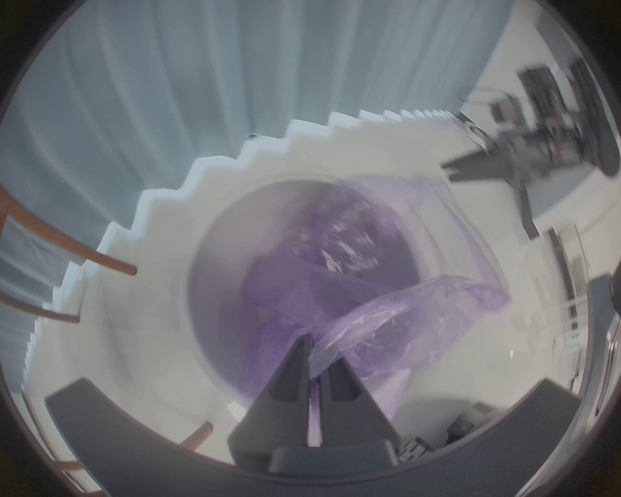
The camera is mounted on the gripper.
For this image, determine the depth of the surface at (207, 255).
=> Around 5.7 inches
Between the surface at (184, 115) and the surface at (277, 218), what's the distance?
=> Around 17.4 inches
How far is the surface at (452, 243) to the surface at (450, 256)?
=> Around 2.4 inches
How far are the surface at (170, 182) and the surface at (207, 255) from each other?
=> Around 16.2 inches
